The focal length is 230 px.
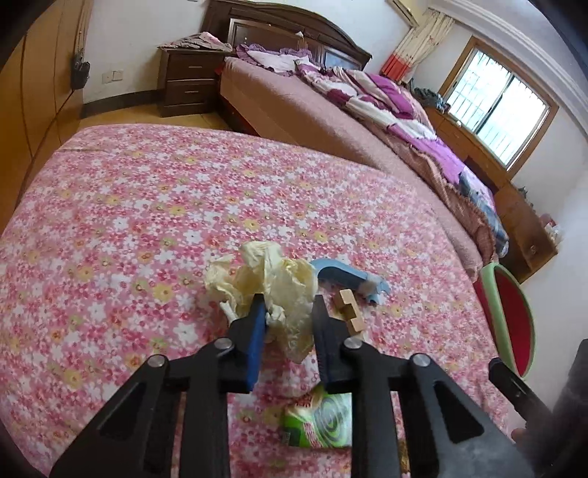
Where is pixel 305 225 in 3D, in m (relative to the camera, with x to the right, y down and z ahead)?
(0.012, -0.015, 0.198)

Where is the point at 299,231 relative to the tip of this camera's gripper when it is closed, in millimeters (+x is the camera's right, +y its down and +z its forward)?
(7, -44, 60)

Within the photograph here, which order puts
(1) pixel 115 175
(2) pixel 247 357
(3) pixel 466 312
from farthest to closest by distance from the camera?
(3) pixel 466 312
(1) pixel 115 175
(2) pixel 247 357

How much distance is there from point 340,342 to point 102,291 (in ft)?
0.457

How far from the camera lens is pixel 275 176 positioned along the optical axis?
22.7 centimetres

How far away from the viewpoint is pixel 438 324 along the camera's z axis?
182mm

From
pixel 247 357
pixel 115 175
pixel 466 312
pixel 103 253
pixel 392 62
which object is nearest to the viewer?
pixel 247 357

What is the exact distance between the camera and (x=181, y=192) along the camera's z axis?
17.2cm

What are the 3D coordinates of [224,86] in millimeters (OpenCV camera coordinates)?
(-447, -1053, 1202)

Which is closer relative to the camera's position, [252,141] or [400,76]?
[252,141]

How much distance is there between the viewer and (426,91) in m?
2.139

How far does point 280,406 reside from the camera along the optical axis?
0.104m

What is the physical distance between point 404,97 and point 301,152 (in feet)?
5.194

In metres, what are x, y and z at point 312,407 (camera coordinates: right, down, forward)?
(0.012, 0.095, 0.105)

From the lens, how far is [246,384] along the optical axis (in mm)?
64

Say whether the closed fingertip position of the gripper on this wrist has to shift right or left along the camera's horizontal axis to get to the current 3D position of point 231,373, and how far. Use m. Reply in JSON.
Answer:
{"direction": "left", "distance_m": 0.020}

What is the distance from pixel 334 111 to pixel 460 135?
2361 millimetres

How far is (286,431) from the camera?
0.092 metres

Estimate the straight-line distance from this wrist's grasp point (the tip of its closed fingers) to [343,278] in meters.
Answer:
0.052

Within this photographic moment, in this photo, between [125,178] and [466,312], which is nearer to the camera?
[125,178]

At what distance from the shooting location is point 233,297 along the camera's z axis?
0.120m

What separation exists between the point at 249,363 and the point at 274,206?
0.490ft

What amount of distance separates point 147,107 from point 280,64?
3.500 feet

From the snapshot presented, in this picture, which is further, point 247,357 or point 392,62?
point 392,62

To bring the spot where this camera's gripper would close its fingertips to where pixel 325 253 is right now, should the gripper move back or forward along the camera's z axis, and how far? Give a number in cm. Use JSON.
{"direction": "forward", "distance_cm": 5.6}

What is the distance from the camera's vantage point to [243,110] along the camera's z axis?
1.147 meters
